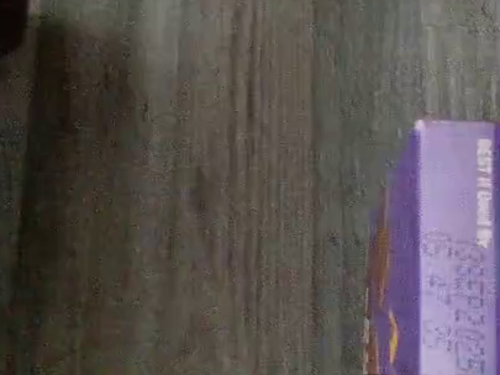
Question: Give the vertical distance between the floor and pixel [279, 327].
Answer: Measured up from the floor, pixel [279, 327] is at 0.0 inches.

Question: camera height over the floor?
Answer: The camera is 20.7 inches above the floor.

